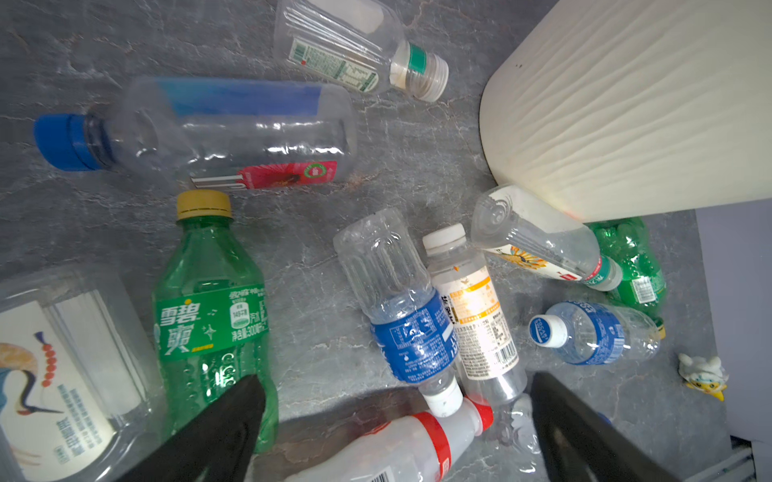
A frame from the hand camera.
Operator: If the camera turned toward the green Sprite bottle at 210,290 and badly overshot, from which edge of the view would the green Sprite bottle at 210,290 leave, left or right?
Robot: Right.
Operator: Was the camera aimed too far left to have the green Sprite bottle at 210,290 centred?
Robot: No.
